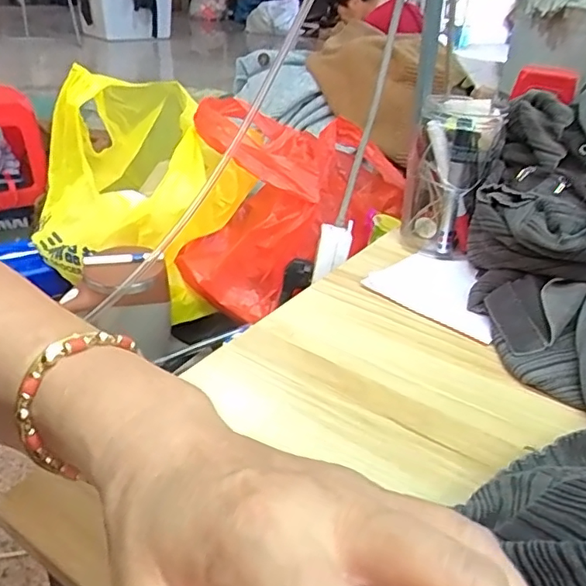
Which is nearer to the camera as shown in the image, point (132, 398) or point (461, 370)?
point (132, 398)

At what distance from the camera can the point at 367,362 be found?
1.425 feet

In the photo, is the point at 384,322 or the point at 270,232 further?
the point at 270,232

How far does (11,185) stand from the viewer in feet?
6.413

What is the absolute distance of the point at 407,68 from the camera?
885mm

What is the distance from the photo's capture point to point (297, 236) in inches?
24.89

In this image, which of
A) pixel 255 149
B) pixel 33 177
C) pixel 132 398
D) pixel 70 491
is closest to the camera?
pixel 132 398

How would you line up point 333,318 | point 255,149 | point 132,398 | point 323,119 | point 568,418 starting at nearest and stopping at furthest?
point 132,398 < point 568,418 < point 333,318 < point 255,149 < point 323,119

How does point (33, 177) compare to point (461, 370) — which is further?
point (33, 177)

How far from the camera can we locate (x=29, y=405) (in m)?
0.224

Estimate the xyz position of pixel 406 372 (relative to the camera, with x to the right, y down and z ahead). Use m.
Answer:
(0.086, 0.060, 0.427)

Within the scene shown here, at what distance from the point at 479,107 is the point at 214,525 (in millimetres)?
501

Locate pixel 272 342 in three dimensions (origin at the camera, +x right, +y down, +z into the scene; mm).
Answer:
(-16, 39, 446)

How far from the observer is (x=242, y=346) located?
43.8 centimetres

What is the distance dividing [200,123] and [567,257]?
0.404 metres

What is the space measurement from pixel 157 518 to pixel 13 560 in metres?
1.083

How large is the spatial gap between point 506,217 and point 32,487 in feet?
1.374

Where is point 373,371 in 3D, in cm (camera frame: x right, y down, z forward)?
(6.0, 5.9, 42.6)

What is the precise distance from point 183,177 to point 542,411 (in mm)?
449

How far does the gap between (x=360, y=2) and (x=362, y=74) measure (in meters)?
1.376

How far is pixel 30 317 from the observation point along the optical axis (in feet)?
0.856

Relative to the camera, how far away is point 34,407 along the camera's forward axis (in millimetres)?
224

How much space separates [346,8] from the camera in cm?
211.6
